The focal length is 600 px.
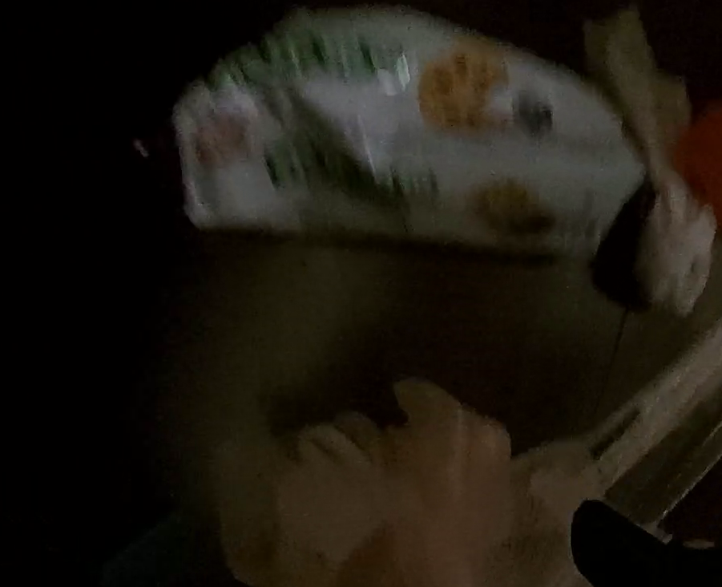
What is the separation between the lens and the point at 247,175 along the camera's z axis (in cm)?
21.7

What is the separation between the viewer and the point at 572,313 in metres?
0.273

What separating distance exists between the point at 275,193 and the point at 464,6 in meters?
0.139

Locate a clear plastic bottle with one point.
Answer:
(700, 408)

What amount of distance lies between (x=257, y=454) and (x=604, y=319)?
17.8cm

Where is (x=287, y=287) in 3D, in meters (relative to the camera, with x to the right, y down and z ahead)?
(-0.033, -0.003, 0.273)

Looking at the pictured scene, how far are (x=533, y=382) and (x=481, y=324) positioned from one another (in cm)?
3.8

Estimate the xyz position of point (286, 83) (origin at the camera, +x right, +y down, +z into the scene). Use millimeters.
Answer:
(-26, -72, 197)

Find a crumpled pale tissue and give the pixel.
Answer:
(388, 520)

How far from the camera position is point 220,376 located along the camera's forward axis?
0.273 m

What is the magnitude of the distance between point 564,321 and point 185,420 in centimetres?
18.6

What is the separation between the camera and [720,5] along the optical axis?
264 millimetres

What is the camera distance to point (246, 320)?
273mm

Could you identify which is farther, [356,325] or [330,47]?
[356,325]

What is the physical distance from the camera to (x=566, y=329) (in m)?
0.274

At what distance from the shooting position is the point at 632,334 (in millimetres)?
274

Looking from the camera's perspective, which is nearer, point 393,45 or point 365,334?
point 393,45

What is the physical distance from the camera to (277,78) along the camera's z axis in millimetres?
197

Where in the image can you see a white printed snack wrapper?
[388,135]
